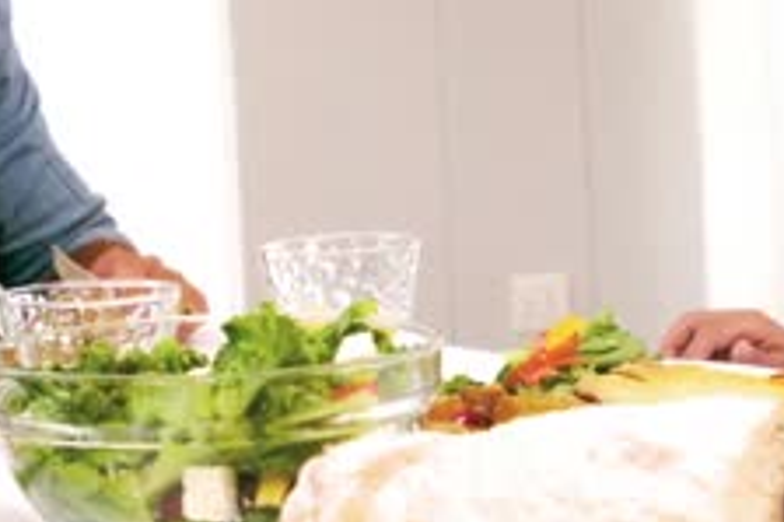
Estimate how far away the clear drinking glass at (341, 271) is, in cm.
156.2
